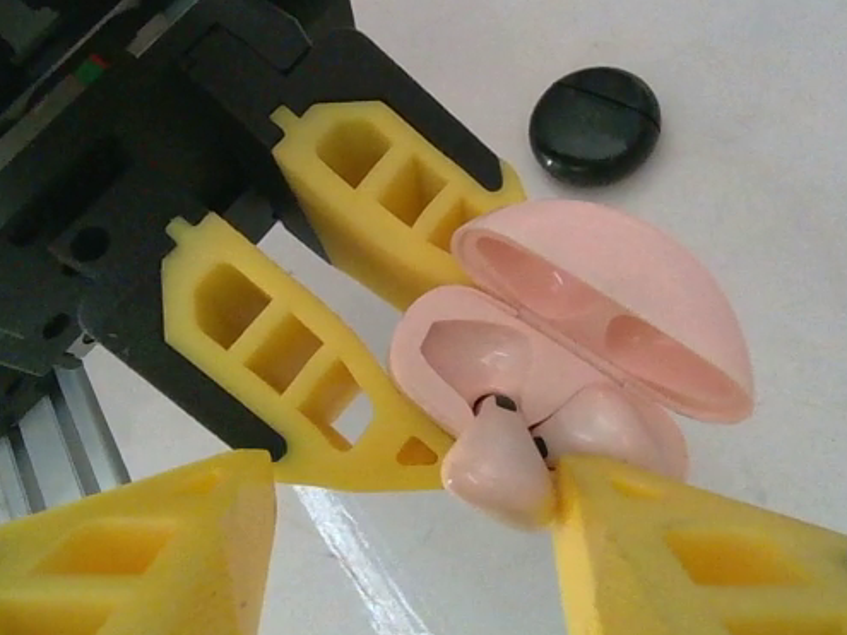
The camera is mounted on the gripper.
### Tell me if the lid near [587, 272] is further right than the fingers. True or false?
true

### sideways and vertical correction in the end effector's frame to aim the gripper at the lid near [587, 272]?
Shift 2.3 cm right and 2.8 cm up.

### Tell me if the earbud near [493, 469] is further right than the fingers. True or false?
true

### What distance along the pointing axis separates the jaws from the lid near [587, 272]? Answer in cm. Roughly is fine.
Approximately 1 centimetre.

